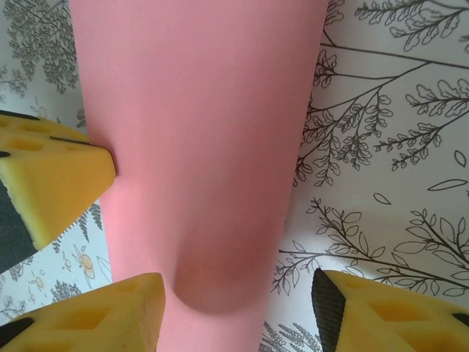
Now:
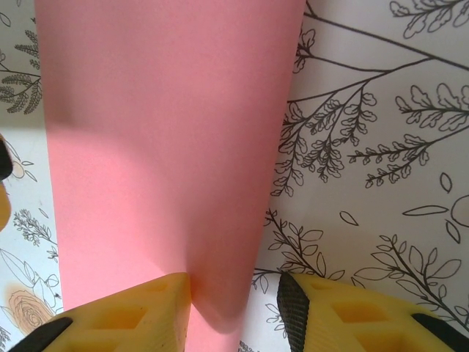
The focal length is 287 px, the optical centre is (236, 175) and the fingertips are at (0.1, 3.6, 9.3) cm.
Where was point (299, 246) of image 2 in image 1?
[342, 228]
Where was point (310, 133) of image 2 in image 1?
[341, 131]
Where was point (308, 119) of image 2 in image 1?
[338, 121]
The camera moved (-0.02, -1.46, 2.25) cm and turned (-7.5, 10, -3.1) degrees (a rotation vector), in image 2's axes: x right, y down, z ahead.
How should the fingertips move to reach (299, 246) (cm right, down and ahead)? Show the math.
Match in image 1: (342, 228)
Lens distortion: small
With the camera's turn undone = (342, 228) rotated by (7.5, -10, 3.1) degrees = (285, 192)
Parallax in y = 192 - 246 = -54 px
Pixels from centre = 192 - 175 = 17 px
Depth = (focal length * move down - pixels from centre * move ahead) / parallax = (287 * (-1.46) - 17 * 2.25) / (-54) = (-419.02 - 38.25) / (-54) = -457.27 / (-54) = 8.5 cm
Right of the camera = (x - centre x) * depth / focal length = (299 - 236) * 8.5 / 287 = 1.9 cm
Down from the camera = (y - centre y) * depth / focal length = (246 - 175) * 8.5 / 287 = 2.1 cm
Offset = (right, down, depth) - fingertips = (1.9, 2.1, 8.5) - (0.1, 3.6, 9.3) = (1.8, -1.5, -0.8) cm
Would closing now pinch that exact spot? maybe
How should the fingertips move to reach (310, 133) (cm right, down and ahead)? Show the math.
Match in image 1: (341, 131)
Lens distortion: small
With the camera's turn undone = (341, 131) rotated by (7.5, -10, 3.1) degrees = (292, 99)
Parallax in y = 99 - 133 = -34 px
Pixels from centre = 99 - 175 = -76 px
Depth = (focal length * move down - pixels from centre * move ahead) / parallax = (287 * (-1.46) - (-76) * 2.25) / (-34) = (-419.02 - (-171)) / (-34) = -248.02 / (-34) = 7.3 cm
Right of the camera = (x - centre x) * depth / focal length = (310 - 236) * 7.3 / 287 = 1.9 cm
Down from the camera = (y - centre y) * depth / focal length = (133 - 175) * 7.3 / 287 = -1.1 cm
Offset = (right, down, depth) - fingertips = (1.9, -1.1, 7.3) - (0.1, 3.6, 9.3) = (1.8, -4.7, -2.0) cm
Would closing now pinch that exact spot? no
